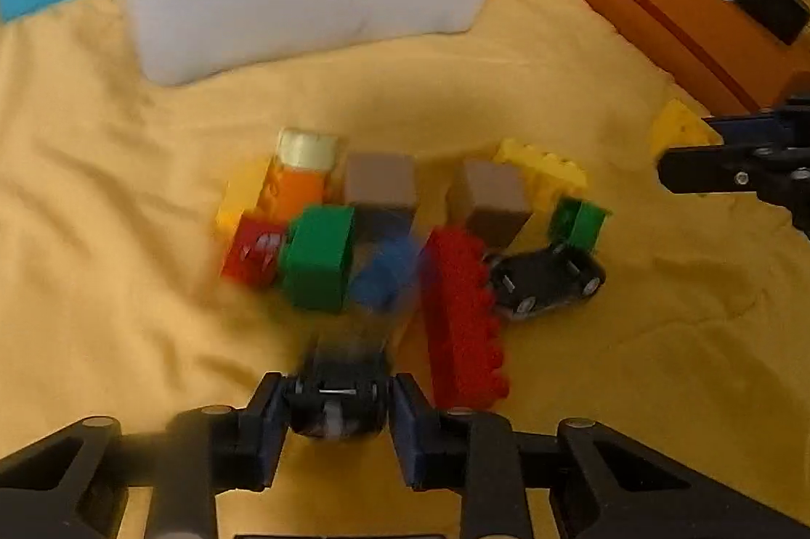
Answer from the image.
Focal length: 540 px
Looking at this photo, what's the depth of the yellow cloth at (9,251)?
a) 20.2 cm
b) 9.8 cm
a
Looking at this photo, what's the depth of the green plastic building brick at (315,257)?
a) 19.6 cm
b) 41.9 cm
a
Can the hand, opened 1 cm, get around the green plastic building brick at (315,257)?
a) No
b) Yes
a
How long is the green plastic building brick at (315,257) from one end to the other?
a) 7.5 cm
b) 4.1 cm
b
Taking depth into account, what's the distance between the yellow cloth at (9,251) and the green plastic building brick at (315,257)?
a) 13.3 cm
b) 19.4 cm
a
